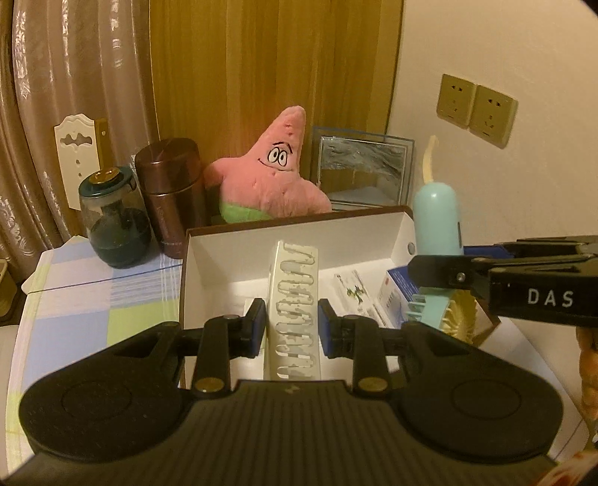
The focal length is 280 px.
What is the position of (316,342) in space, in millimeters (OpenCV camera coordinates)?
(12, 53, 136)

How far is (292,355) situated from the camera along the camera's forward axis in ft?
0.433

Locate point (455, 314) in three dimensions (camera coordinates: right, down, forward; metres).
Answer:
(0.102, 0.048, 0.149)

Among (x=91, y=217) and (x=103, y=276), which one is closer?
(x=91, y=217)

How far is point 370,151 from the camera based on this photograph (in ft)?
1.808

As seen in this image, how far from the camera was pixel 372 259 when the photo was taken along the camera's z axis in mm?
492

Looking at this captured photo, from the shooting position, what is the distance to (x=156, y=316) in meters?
0.384

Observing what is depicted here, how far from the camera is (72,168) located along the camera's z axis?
0.819m

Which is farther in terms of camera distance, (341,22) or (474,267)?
(341,22)

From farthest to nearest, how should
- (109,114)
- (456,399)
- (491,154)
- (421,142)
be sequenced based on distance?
(109,114) → (421,142) → (491,154) → (456,399)

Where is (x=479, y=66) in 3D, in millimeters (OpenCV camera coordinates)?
(326, -299, 336)

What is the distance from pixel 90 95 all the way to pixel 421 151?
1344mm

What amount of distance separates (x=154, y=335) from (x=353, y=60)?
59.0 cm

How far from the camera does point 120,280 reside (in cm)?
42.9

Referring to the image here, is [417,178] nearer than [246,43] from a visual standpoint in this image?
No

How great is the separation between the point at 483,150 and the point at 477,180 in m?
0.060

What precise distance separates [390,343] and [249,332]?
56 mm

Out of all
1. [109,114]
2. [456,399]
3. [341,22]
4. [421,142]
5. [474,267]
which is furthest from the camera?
[109,114]

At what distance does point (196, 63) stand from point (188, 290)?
366 mm

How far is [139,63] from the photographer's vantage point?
92.7cm

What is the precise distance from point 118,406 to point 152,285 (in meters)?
0.438

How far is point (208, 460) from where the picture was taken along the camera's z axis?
37 millimetres

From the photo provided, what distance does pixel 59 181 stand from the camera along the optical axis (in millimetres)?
1015
